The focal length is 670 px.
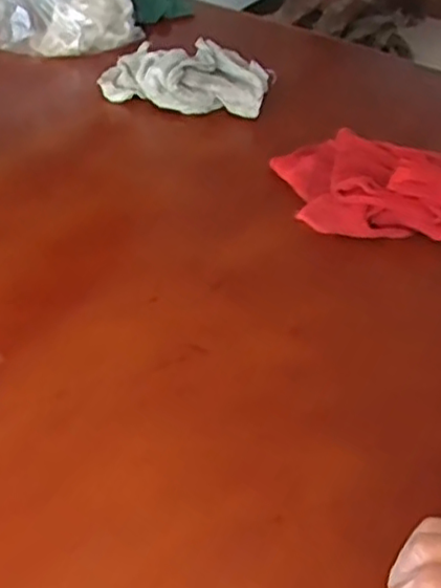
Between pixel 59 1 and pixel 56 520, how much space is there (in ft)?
1.99

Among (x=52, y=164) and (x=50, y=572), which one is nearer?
(x=50, y=572)

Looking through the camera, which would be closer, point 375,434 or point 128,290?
point 375,434

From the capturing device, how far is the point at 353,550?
1.196ft

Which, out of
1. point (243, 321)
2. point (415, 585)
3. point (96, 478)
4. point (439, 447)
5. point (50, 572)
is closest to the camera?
point (415, 585)

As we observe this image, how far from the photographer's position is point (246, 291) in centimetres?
50.4

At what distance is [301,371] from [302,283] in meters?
0.09

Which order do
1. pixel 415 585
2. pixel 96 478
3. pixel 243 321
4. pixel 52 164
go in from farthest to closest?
pixel 52 164
pixel 243 321
pixel 96 478
pixel 415 585

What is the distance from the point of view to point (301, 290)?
0.51 m

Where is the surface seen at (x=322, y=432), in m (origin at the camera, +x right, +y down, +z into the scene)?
(0.063, 0.086, 0.424)

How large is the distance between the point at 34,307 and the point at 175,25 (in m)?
0.57

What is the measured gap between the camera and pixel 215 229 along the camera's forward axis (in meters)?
0.55

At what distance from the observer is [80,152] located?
64.1cm

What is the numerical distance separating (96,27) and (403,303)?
1.590 feet

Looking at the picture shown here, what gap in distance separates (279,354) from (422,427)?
4.05 inches

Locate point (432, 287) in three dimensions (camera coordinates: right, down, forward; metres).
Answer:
(0.166, -0.005, 0.537)

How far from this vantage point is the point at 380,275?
53.8cm

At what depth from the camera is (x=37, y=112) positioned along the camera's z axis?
79.9cm

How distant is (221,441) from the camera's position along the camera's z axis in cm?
41.1

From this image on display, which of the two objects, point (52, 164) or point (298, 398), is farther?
point (52, 164)

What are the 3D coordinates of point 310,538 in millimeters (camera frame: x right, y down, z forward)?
(48, 131, 366)

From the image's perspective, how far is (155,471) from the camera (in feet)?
1.27

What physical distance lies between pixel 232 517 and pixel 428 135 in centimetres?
67.1
